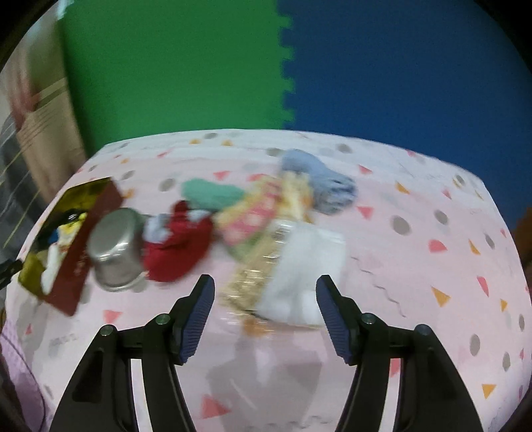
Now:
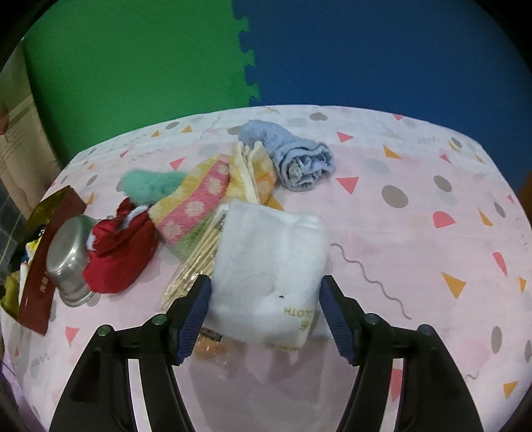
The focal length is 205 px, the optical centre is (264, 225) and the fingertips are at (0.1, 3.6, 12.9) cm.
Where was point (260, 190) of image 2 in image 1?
[300, 210]
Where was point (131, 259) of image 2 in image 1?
[188, 254]
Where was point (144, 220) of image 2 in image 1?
[206, 223]
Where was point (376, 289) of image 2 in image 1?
[381, 293]
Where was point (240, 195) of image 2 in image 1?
[290, 214]
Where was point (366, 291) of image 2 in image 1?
[373, 294]
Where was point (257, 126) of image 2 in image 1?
[299, 156]
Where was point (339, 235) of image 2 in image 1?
[357, 251]
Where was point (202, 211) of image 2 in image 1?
[259, 222]
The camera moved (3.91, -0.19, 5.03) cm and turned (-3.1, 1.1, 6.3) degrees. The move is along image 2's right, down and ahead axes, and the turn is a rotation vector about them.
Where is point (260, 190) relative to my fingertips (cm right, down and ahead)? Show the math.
Same point in image 1: (300, 210)
Lens distortion: small
Corrected for the turn = (300, 210) rotated by (3.1, -1.1, -6.3) degrees = (294, 195)
Shift in x = 294 - 260 = 34 px
Pixels from centre = 294 - 264 = 30 px
Depth = (focal length · move right - pixels from centre · move ahead) / shift = (205 · 3.91 - 30 · 5.03) / 34 = (801.55 - 150.9) / 34 = 650.65 / 34 = 19.1 cm
Right of the camera = (x - centre x) · depth / focal length = (260 - 264) · 19.1 / 205 = -0.4 cm
Down from the camera = (y - centre y) · depth / focal length = (190 - 225) · 19.1 / 205 = -3.3 cm
Offset = (right, down, depth) - fingertips = (-0.4, -3.3, 19.1) - (0.1, 3.6, 12.9) = (-0.5, -6.9, 6.2) cm
Between the fingers? no
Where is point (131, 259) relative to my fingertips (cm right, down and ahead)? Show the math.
Same point in image 1: (188, 254)
Lens distortion: too large to triangulate
Depth ≈ 15.0 cm
Right of the camera ≈ -11.7 cm
Down from the camera ≈ 3.0 cm
Offset = (right, down, depth) - fingertips = (-11.7, 3.0, 15.0) - (0.1, 3.6, 12.9) = (-11.8, -0.6, 2.1) cm
Between the fingers? no
